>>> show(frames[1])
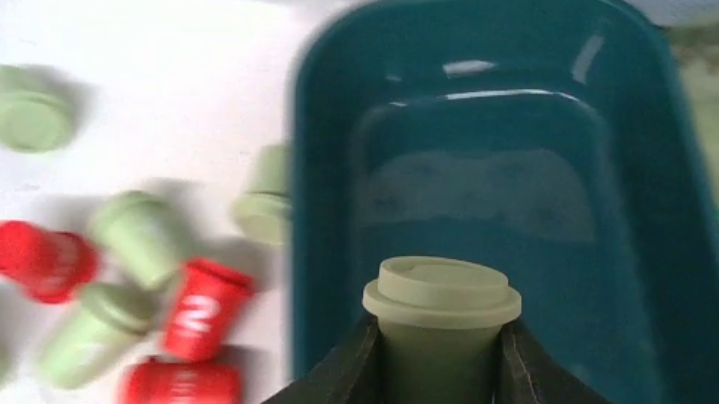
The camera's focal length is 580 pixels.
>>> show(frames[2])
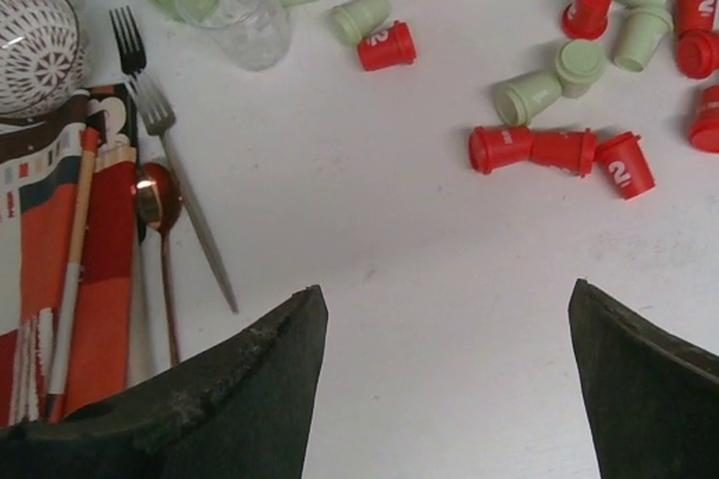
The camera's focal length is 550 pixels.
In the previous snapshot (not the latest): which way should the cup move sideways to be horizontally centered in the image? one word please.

right

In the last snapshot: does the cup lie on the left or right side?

right

